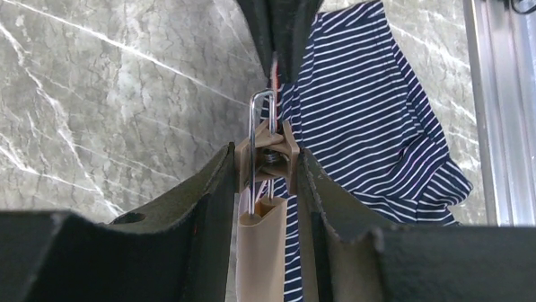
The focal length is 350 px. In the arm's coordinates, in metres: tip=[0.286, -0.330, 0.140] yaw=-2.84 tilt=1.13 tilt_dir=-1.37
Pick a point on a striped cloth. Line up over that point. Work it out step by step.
Striped cloth: pixel (356, 107)
Where the gripper would land: (267, 156)
Gap right in the image ≈ 0.097 m
Gap up in the image ≈ 0.058 m
Image right, in the arm's axes = (cos(yaw), sin(yaw)) = (cos(-2.84), sin(-2.84)) = (-0.955, -0.297)
Image up, in the arm's axes = (-sin(yaw), cos(yaw)) = (0.297, -0.955)
Move = gap right × image right + gap up × image up = 0.097 × (-0.955, -0.297) + 0.058 × (0.297, -0.955) = (-0.075, -0.084) m
Target = tip + move = (0.286, -0.330) + (-0.075, -0.084) = (0.211, -0.414) m
Length of the move = √((-0.075)² + (-0.084)²) = 0.113 m
Lined up before the move (within 0.02 m)? 0.113 ≥ 0.02, so no
